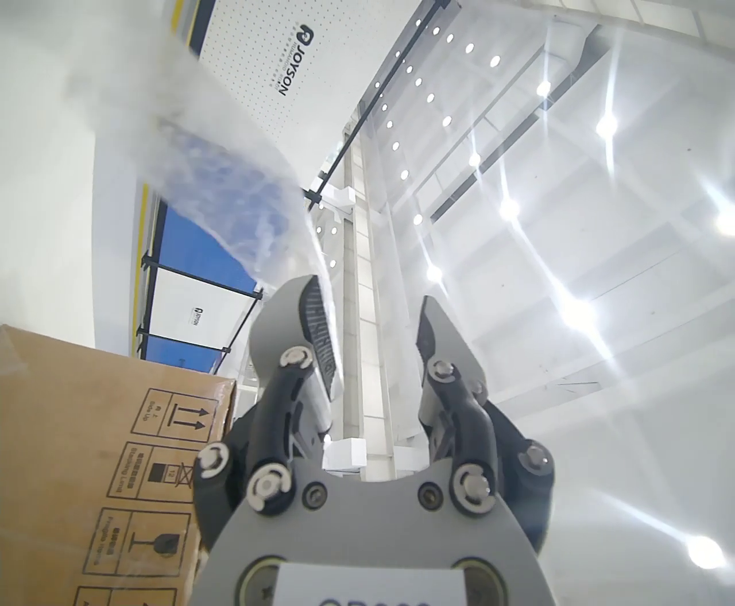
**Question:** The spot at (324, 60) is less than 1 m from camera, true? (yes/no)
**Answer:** No.

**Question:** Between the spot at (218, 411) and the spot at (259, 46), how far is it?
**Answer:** 2.1 m.

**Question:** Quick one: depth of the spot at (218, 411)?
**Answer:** 0.2 m.

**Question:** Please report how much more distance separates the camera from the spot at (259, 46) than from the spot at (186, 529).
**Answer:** 1.3 m.

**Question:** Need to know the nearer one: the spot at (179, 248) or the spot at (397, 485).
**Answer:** The spot at (397, 485).

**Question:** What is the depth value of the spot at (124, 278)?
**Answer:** 2.2 m.

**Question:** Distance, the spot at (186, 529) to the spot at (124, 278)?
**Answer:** 2.9 m.

